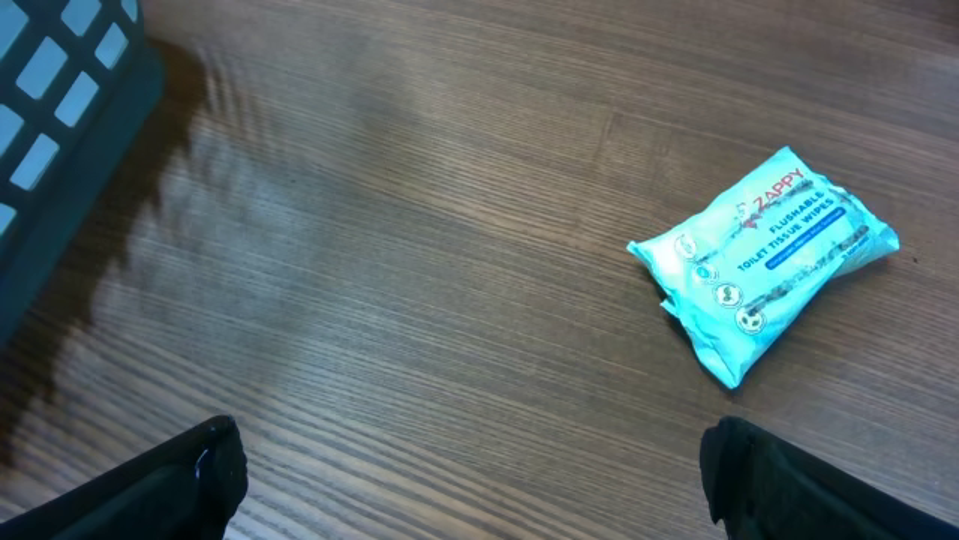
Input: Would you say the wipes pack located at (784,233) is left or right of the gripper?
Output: right
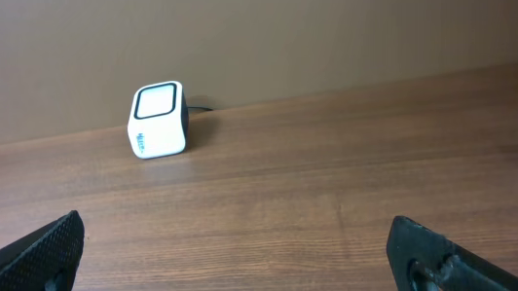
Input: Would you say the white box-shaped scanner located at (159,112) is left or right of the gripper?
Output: left
